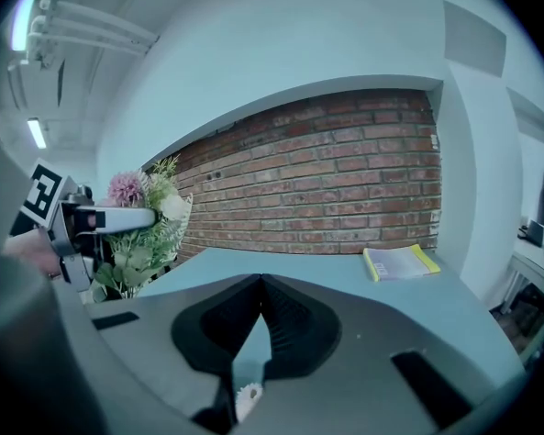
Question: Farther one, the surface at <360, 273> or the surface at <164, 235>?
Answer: I'd go with the surface at <360, 273>.

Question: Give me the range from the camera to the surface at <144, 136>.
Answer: Somewhere near 69.4cm.

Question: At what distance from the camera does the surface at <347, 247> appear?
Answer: Around 56.3cm.

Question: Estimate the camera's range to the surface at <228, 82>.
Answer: Estimated at 40.8cm.

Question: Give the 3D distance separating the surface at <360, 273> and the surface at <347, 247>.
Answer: I'd say 14.8cm.

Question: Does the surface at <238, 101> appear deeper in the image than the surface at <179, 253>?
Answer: Nope

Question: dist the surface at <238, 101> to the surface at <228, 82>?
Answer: The distance is about 12.1cm.

